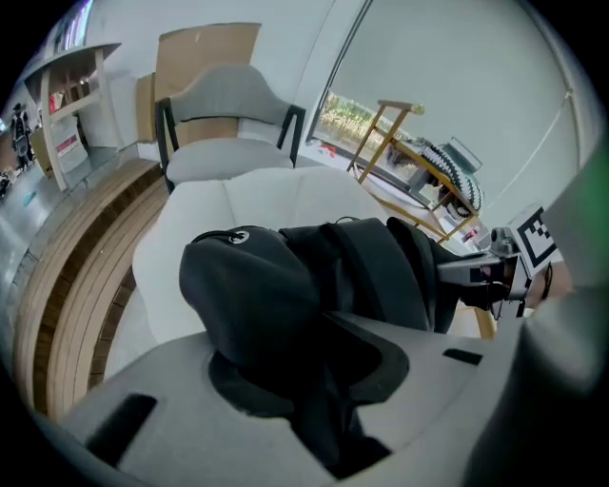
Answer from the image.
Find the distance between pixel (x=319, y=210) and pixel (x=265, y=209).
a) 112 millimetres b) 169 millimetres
b)

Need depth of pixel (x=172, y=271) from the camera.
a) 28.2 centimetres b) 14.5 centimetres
a)

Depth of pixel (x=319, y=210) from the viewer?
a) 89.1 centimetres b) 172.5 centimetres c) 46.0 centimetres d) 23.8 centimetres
c)

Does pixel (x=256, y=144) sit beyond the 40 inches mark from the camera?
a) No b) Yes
a)

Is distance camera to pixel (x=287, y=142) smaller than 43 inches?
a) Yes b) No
a)

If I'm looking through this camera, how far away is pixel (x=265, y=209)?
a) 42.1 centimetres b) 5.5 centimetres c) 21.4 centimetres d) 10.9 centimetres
a)

